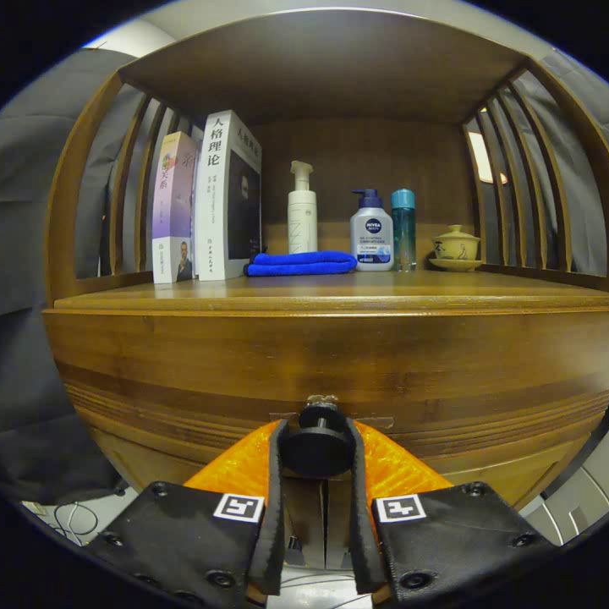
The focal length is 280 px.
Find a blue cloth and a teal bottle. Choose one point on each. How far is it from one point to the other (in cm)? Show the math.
Blue cloth: pixel (314, 256), depth ≈ 33.4 cm
Teal bottle: pixel (404, 195), depth ≈ 35.5 cm
Difference in the image plane ≈ 17.4 cm
Depth difference = 35.5 - 33.4 = 2.1 cm
Straight-line distance = √(difference in the image plane² + depth difference²) = √(17.4² + 2.1²) = 17.5 cm
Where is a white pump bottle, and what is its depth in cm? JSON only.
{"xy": [303, 197], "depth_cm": 36.3}
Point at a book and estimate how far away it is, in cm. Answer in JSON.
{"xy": [227, 172], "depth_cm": 28.0}
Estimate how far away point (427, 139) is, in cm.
41.3
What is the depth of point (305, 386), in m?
0.155
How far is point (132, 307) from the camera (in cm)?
15.8
